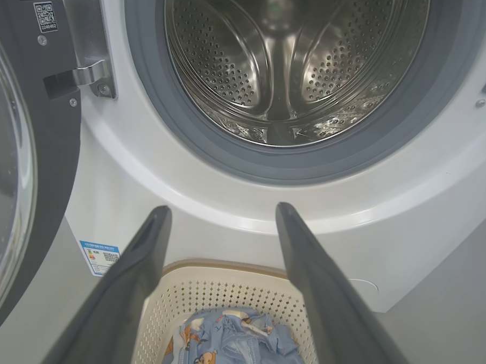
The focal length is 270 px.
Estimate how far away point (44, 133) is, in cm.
21.0
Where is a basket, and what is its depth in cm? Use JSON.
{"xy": [201, 286], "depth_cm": 44.1}
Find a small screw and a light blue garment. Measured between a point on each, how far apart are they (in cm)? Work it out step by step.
Small screw: at (103, 87), depth ≈ 27.2 cm
Light blue garment: at (227, 336), depth ≈ 38.3 cm
Offset across the image ≈ 35.1 cm
Depth offset = 38.3 − 27.2 = 11.1 cm
Distance = √(offset across the image² + depth offset²) = √(35.1² + 11.1²) = 36.8 cm
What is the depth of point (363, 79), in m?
0.555
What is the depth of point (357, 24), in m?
0.499
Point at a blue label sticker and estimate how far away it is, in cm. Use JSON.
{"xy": [103, 254], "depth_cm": 44.3}
